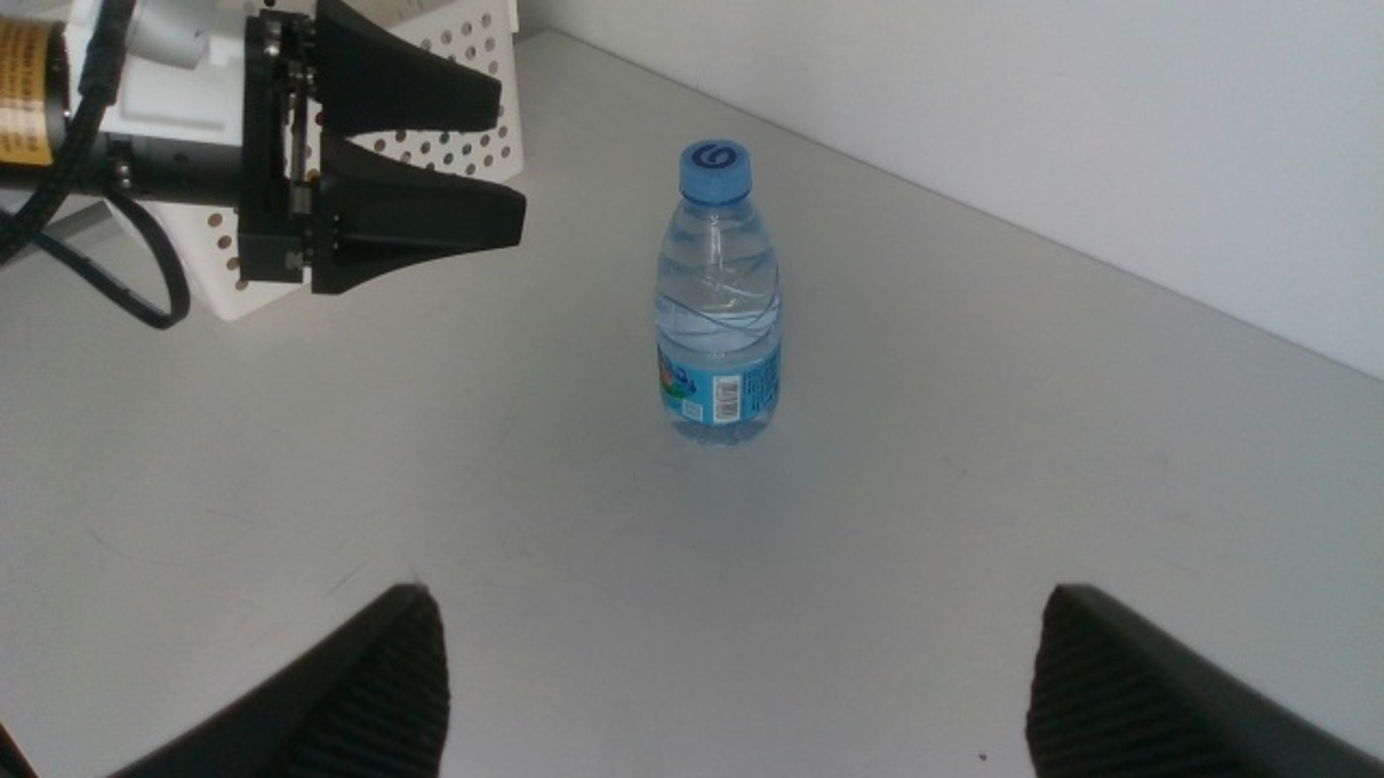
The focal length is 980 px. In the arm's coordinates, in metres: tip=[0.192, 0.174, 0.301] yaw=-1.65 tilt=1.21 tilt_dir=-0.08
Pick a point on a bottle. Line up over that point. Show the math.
Bottle: at (719, 301)
Spot straight below the gripper: below the image
Offset right in the image ~ 0.002 m
Offset up in the image ~ 0.293 m
Image right, in the arm's axes = (cos(yaw), sin(yaw)) = (cos(-1.65), sin(-1.65)) = (-0.079, -0.997)
Image up, in the arm's axes = (-sin(yaw), cos(yaw)) = (0.997, -0.079)
Move = offset right * image right + offset up * image up = 0.002 * (-0.079, -0.997) + 0.293 * (0.997, -0.079) = (0.292, -0.025) m
Target = tip + move = (0.192, 0.174) + (0.292, -0.025) = (0.484, 0.149) m
Length of the move = sqrt(0.292**2 + (-0.025)**2) = 0.293 m
Lined up already (within 0.02 m)? 0.293 >= 0.02, so no
